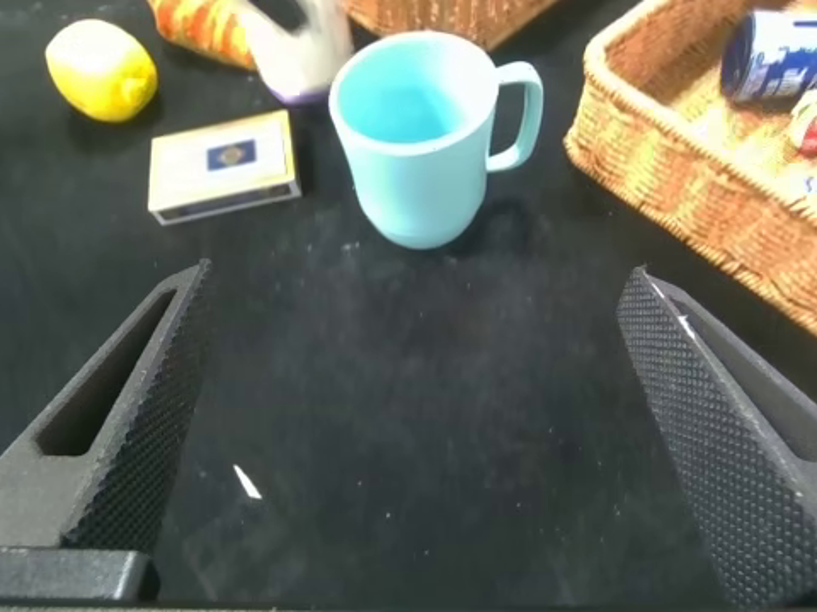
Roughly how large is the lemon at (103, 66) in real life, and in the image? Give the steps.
Actual span ~ 6.5 cm
Edges: (68, 102), (133, 37)
Span in the image = sqrt((133 - 68)**2 + (102 - 37)**2) = 92 px
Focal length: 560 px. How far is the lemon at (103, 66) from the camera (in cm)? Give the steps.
Distance = focal length * actual span / span in the image = 560 * 6.5 / 92 = 39.6 cm
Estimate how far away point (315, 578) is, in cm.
26.1
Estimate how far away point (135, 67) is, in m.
0.39
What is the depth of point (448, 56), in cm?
27.8
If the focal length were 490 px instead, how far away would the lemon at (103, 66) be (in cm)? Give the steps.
Distance = focal length * actual span / span in the image = 490 * 6.5 / 92 = 34.6 cm
